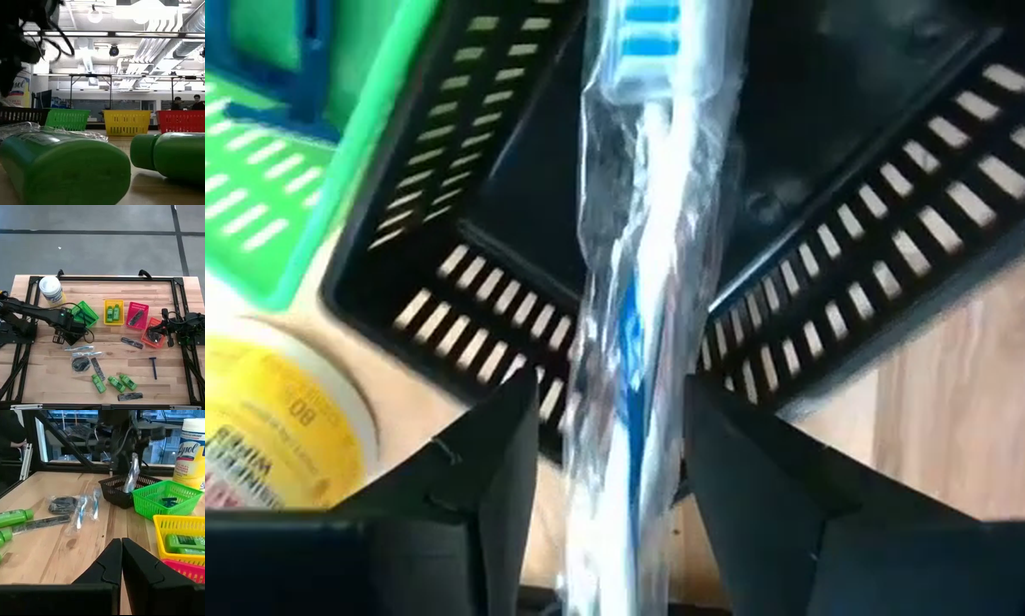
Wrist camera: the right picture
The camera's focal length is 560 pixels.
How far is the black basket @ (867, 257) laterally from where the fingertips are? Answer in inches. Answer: 2.3 inches right
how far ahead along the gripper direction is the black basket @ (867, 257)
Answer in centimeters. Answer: 2.5 centimeters
